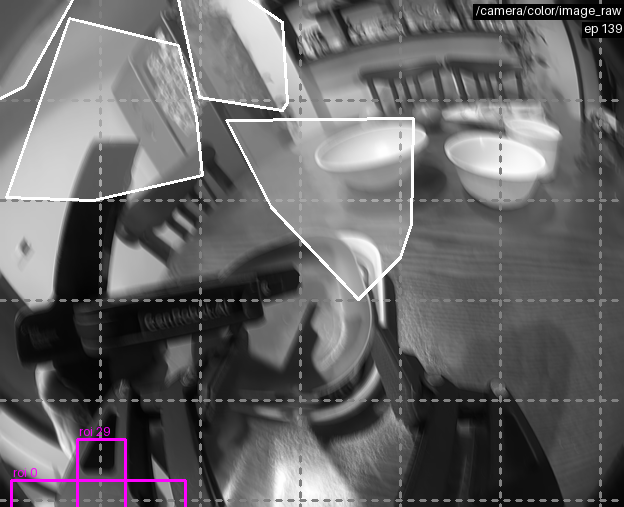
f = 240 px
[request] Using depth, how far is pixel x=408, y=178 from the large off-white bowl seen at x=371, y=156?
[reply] 7 centimeters.
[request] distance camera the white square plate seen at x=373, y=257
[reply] 18 centimeters.
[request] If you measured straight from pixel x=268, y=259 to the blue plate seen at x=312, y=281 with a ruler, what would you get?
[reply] 5 centimeters.
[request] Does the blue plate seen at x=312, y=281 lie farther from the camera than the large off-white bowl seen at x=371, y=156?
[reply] No.
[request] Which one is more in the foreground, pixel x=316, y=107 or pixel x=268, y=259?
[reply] Pixel x=268, y=259.
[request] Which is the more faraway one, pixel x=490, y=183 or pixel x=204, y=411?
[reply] Pixel x=490, y=183.
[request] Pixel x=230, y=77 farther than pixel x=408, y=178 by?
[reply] 67 centimeters.
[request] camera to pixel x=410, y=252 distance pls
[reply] 19 centimeters.
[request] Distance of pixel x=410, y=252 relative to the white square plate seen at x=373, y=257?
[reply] 4 centimeters.
